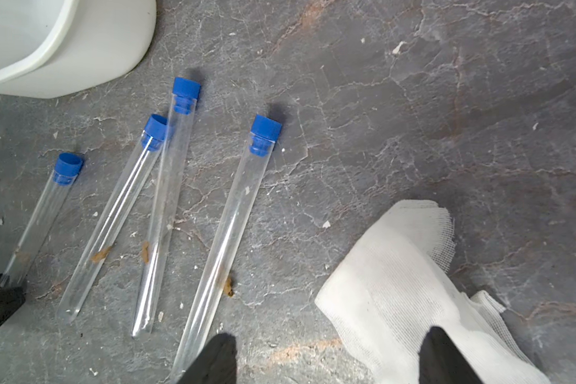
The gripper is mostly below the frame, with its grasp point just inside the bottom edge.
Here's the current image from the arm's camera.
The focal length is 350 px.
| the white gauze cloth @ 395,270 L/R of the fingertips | Right |
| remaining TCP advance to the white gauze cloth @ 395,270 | 2 in |
